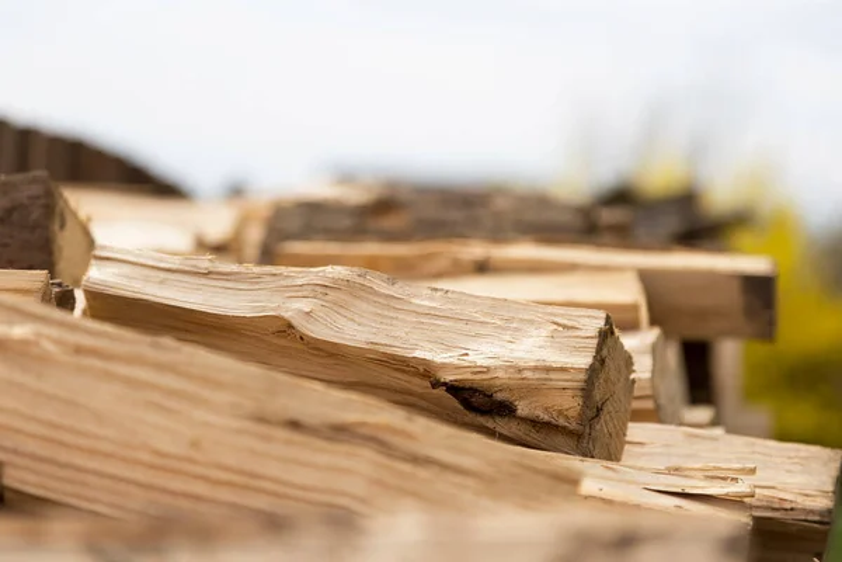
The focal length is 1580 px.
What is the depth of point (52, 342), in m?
0.79
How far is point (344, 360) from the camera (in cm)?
94.8
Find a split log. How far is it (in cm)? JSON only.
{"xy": [392, 342], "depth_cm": 93.1}
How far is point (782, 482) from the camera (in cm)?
104.1
